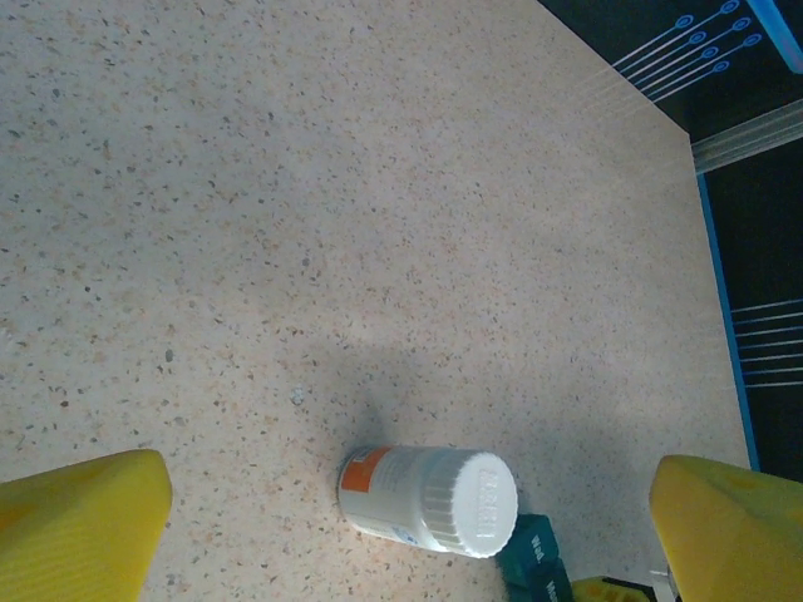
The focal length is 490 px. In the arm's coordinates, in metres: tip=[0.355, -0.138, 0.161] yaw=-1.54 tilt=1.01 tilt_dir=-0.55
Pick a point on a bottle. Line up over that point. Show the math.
Bottle: pixel (427, 499)
Spot straight below the gripper: (172, 465)
Gap right in the picture ~ 0.081 m
Gap up in the picture ~ -0.011 m
Picture right, in the arm's axes = (cos(yaw), sin(yaw)) = (cos(-1.54), sin(-1.54)) = (0.031, -1.000)
Picture up, in the arm's axes = (-sin(yaw), cos(yaw)) = (1.000, 0.031)
Move = gap right * picture right + gap up * picture up = 0.081 * (0.031, -1.000) + (-0.011) * (1.000, 0.031) = (-0.008, -0.081) m
Goal = tip + move = (0.355, -0.138) + (-0.008, -0.081) = (0.347, -0.219) m
Distance to move = sqrt((-0.008)**2 + (-0.081)**2) = 0.081 m
Already lined up (within 0.02 m)? 0.081 >= 0.02, so no
